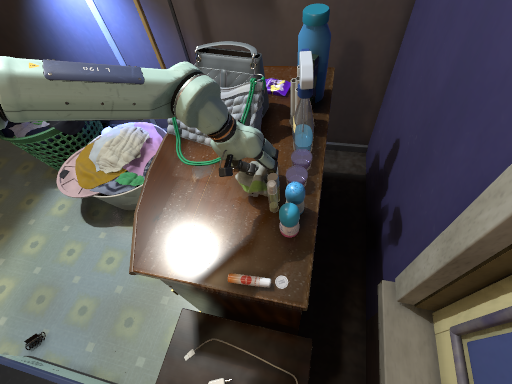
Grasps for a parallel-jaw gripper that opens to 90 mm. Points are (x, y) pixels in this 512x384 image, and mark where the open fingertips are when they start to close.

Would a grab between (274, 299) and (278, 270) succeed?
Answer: No

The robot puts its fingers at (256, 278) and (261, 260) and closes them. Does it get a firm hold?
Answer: No

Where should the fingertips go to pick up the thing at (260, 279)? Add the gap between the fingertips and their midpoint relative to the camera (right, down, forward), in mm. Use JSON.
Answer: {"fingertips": [[247, 291], [251, 272]], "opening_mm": 39, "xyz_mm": [-13, 181, 542]}

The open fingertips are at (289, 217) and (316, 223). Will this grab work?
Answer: No

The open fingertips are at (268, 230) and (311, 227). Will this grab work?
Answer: No

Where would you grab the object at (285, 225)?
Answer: [[274, 217], [304, 217]]

